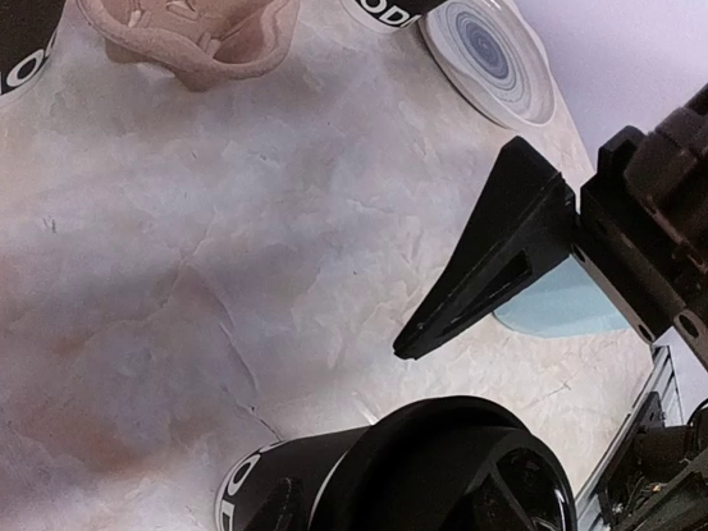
From where this photo was taken, how far away is pixel (455, 264)?
1: 13.4 cm
2: 23.2 cm
1
What's the depth of pixel (69, 270) in this frame?
1: 15.6 cm
2: 23.0 cm
3: 34.1 cm
1
how much farther is pixel (87, 100) compared to pixel (698, 221)
1: 13.6 cm
2: 6.2 cm
3: 9.2 cm
3
